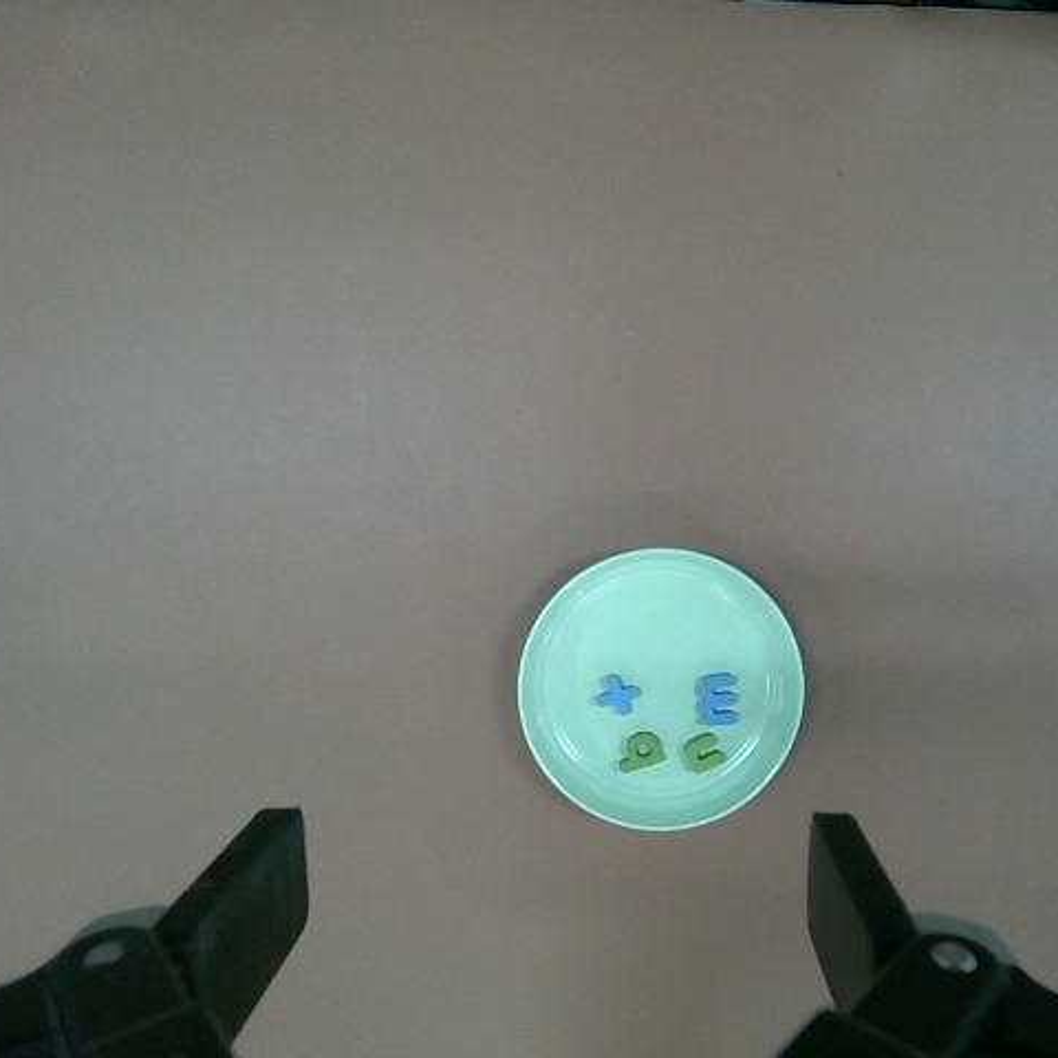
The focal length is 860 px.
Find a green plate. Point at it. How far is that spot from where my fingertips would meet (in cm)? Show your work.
Where the fingertips would meet: pixel (557, 861), depth: about 16.4 cm
Green plate: pixel (660, 662), depth: about 61.7 cm
Ahead = object depth - fingertip depth = 61.7 - 16.4 = 45.3 cm
Right of the fingertips: about 4.6 cm
Down from the fingertips: about 2.7 cm
Distance = sqrt(ahead^2 + right^2 + down^2) = sqrt(45.3^2 + 4.6^2 + 2.7^2) = 45.6 cm
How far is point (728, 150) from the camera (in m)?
0.60
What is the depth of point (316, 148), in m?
0.60
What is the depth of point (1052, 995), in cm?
10.6
